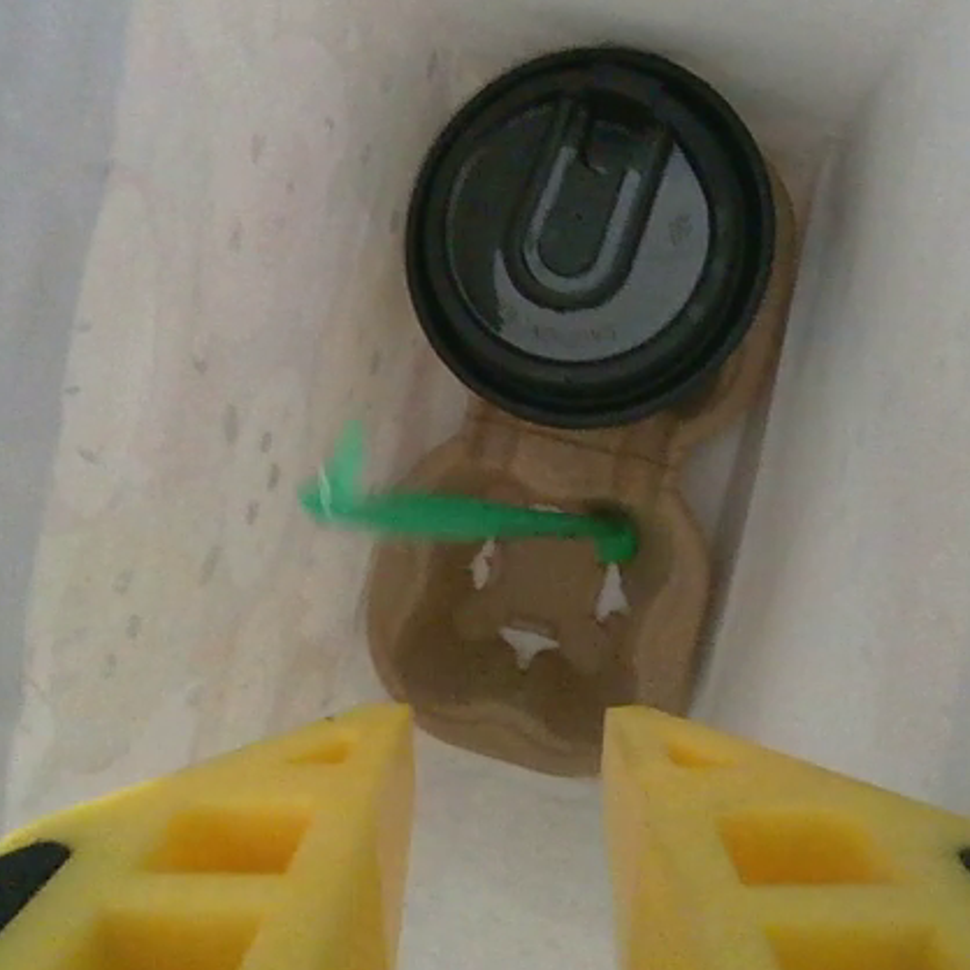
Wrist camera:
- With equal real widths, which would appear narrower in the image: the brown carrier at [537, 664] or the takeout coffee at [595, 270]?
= the brown carrier
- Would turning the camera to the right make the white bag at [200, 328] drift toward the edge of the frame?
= yes
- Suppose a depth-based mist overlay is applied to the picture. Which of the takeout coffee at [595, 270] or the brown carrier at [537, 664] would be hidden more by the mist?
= the brown carrier
